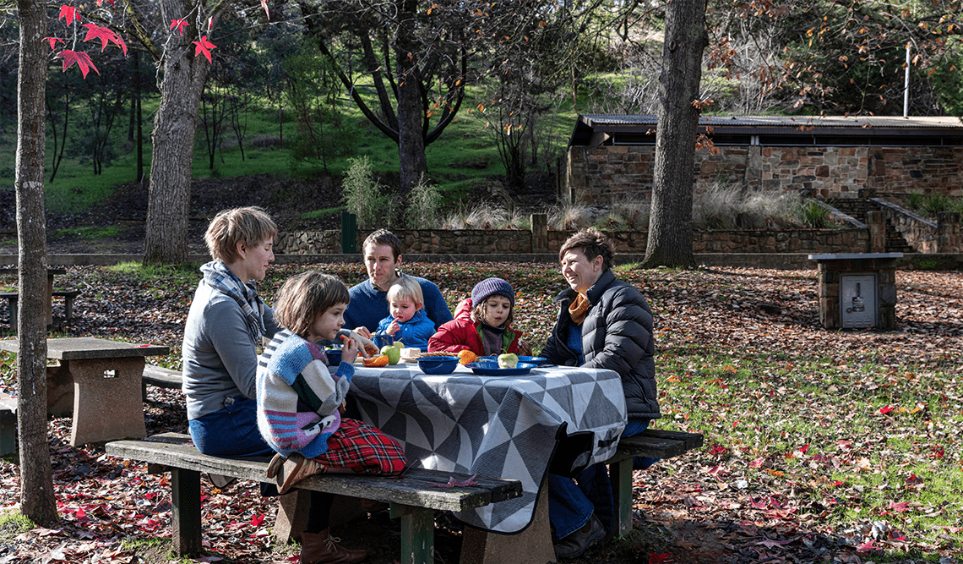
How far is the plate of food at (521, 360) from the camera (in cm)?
374.0
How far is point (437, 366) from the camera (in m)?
3.480
